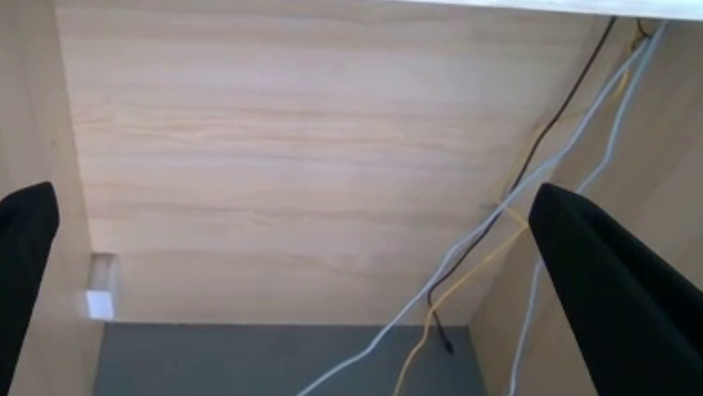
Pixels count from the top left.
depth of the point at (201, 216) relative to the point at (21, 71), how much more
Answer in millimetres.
415 mm
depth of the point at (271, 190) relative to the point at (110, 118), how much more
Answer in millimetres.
146 mm
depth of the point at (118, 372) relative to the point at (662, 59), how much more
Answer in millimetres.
247 mm
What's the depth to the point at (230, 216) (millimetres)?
1037 mm
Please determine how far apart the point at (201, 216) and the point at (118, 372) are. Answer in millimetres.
361 mm
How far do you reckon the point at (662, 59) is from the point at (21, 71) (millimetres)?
765 mm
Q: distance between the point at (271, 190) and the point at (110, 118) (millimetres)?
275 mm
